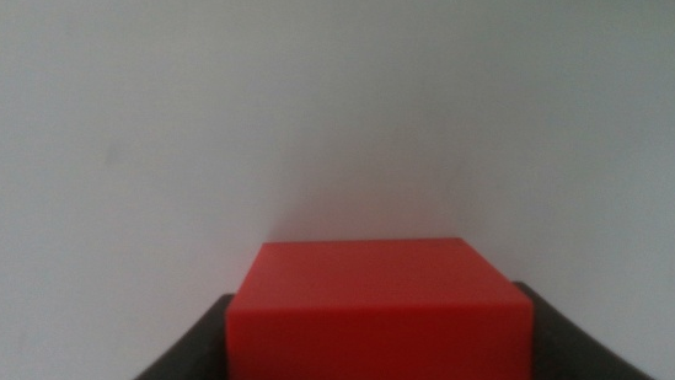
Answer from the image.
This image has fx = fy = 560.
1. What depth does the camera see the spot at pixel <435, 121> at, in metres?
0.138 metres
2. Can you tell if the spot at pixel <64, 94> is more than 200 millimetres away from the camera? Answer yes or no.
no
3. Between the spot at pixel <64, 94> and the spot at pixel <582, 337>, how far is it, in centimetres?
12.5 centimetres
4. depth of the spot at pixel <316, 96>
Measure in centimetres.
13.7 centimetres
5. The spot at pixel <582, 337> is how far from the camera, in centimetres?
9.1 centimetres
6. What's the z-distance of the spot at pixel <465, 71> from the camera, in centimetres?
13.7 centimetres
